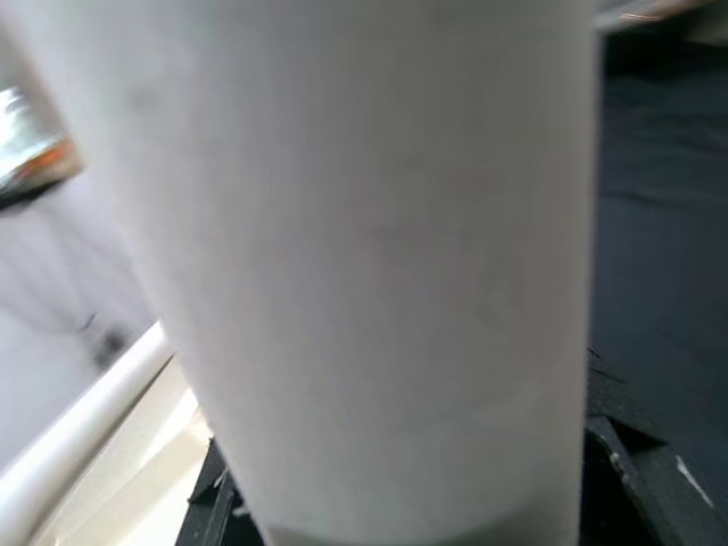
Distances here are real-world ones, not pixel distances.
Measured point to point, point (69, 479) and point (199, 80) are 36.0 cm apart.
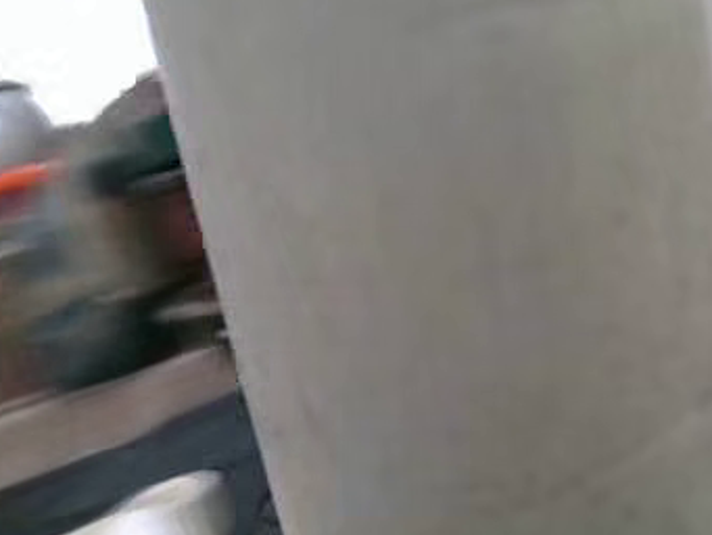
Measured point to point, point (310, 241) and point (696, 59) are 3.0 cm apart.
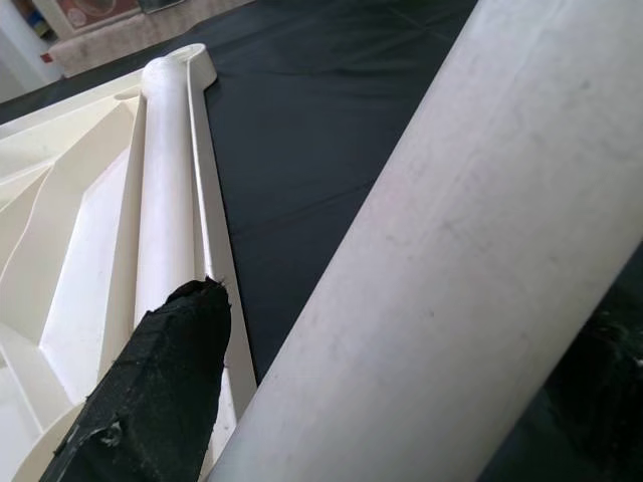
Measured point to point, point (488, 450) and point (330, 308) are 3.2 cm apart.
